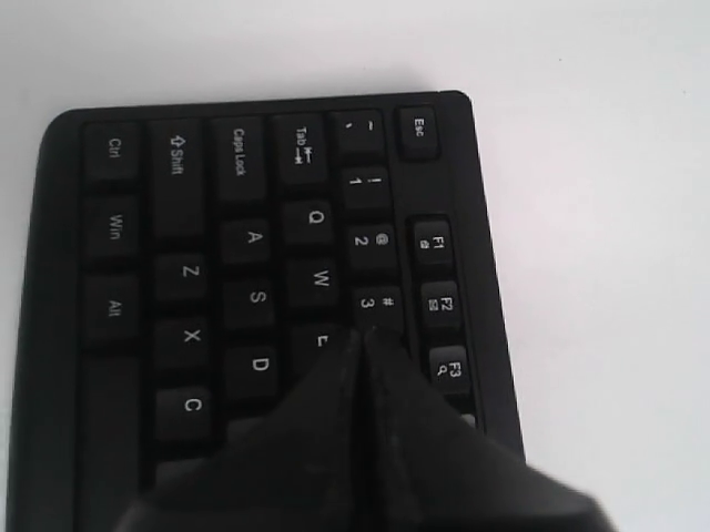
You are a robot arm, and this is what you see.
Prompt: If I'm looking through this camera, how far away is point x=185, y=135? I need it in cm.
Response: Around 17.0 cm.

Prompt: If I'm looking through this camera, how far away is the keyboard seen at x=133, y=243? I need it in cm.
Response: Around 16.2 cm.

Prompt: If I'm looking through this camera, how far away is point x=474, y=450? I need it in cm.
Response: Around 6.9 cm.

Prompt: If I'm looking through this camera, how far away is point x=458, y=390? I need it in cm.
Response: Around 15.8 cm.

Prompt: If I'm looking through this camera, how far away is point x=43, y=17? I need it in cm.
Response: Around 19.1 cm.

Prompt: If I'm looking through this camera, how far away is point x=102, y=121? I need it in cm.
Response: Around 17.2 cm.

